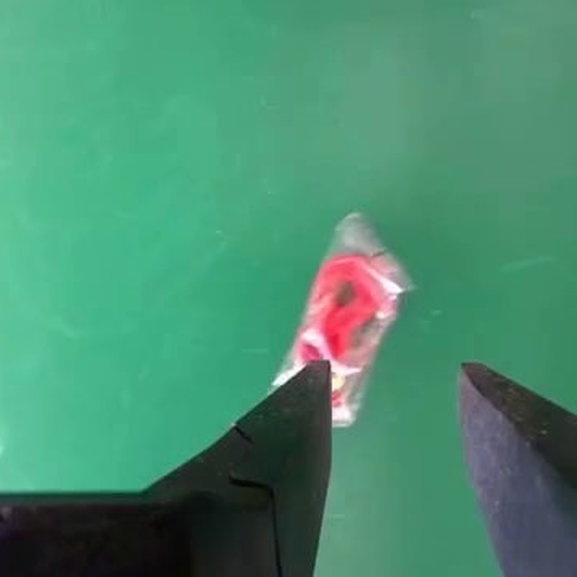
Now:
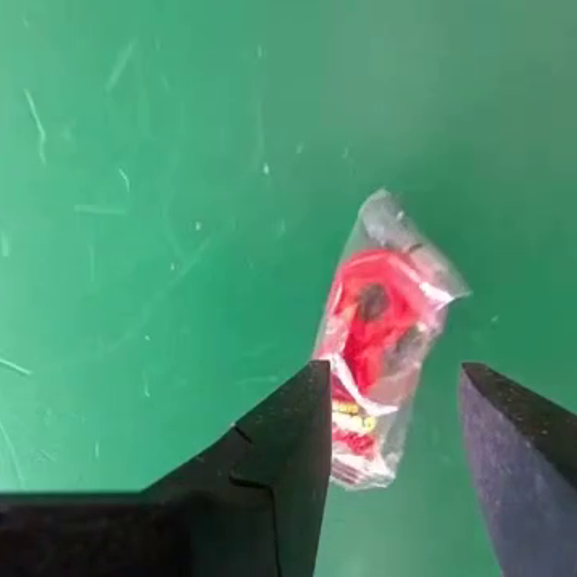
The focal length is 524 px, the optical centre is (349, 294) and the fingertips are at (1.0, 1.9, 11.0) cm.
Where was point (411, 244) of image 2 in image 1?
[375, 251]
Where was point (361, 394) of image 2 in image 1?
[333, 357]
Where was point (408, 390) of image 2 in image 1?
[369, 357]
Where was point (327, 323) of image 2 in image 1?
[310, 307]
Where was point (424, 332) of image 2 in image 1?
[383, 319]
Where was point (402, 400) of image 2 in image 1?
[364, 365]
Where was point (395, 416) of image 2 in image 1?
[358, 376]
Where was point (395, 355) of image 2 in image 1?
[361, 334]
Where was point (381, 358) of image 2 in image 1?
[349, 335]
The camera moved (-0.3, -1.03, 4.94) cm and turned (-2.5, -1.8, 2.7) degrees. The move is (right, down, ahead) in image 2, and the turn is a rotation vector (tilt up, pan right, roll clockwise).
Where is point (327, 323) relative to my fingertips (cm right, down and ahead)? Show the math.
Same point in image 1: (310, 307)
Lens distortion: small
With the camera's turn undone = (310, 307) rotated by (2.5, 1.8, -2.7) degrees = (327, 286)
Parallax in y = 286 - 323 = -37 px
Pixels from centre = 286 - 294 = -8 px
Depth = (focal length * move down - pixels from centre * move ahead) / parallax = (524 * (-1.03) - (-8) * 4.94) / (-37) = (-539.72 - (-39.52)) / (-37) = -500.2 / (-37) = 13.5 cm
Right of the camera = (x - centre x) * depth / focal length = (327 - 349) * 13.5 / 524 = -0.6 cm
Down from the camera = (y - centre y) * depth / focal length = (323 - 294) * 13.5 / 524 = 0.7 cm
From the fingertips = (right, down, depth) - fingertips = (-0.6, 0.7, 13.5) - (1.0, 1.9, 11.0) = (-1.6, -1.2, 2.5) cm
Between the fingers? no
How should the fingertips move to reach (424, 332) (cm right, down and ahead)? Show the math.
Same point in image 1: (383, 319)
Lens distortion: small
With the camera's turn undone = (383, 319) rotated by (2.5, 1.8, -2.7) degrees = (400, 294)
Parallax in y = 294 - 332 = -38 px
Pixels from centre = 294 - 294 = 0 px
Depth = (focal length * move down - pixels from centre * move ahead) / parallax = (524 * (-1.03) - 0 * 4.94) / (-38) = (-539.72 - 0) / (-38) = -539.72 / (-38) = 14.2 cm
Right of the camera = (x - centre x) * depth / focal length = (424 - 349) * 14.2 / 524 = 2.0 cm
Down from the camera = (y - centre y) * depth / focal length = (332 - 294) * 14.2 / 524 = 1.0 cm
From the fingertips = (right, down, depth) - fingertips = (2.0, 1.0, 14.2) - (1.0, 1.9, 11.0) = (1.0, -0.9, 3.2) cm
Between the fingers? no
